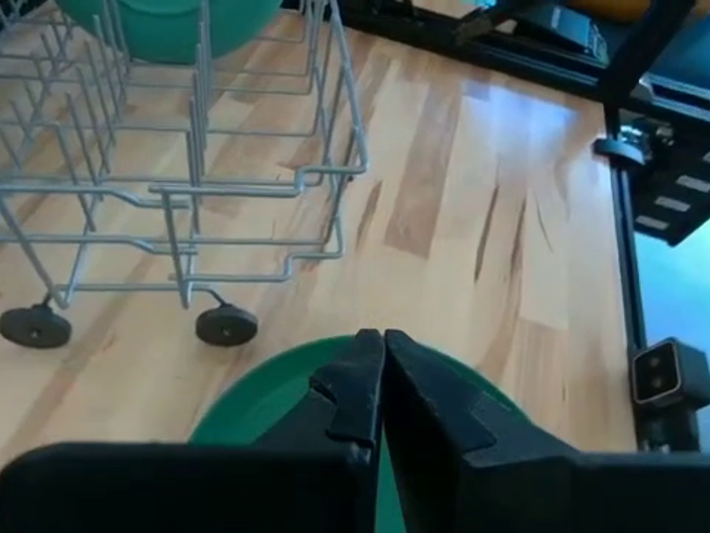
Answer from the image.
closest to lens, the surface at [707, 42] or the surface at [119, 332]: The surface at [119, 332]
more remote of the surface at [139, 190] and the surface at [579, 433]: The surface at [139, 190]
the surface at [453, 68] z distance from camera: 0.650 meters
camera-to-surface at [83, 160] distance: 0.437 meters
